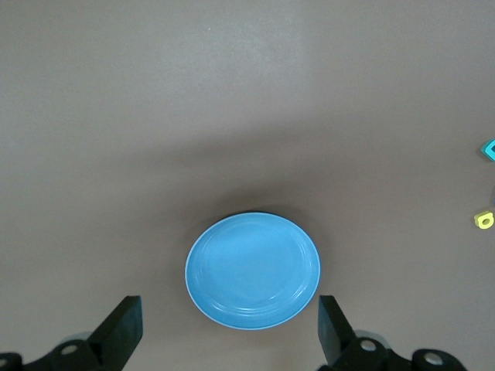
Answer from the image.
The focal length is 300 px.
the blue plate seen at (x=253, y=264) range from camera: 456 millimetres
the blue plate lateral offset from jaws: 15 millimetres right
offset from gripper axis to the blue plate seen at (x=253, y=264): 15 millimetres right, 78 millimetres down
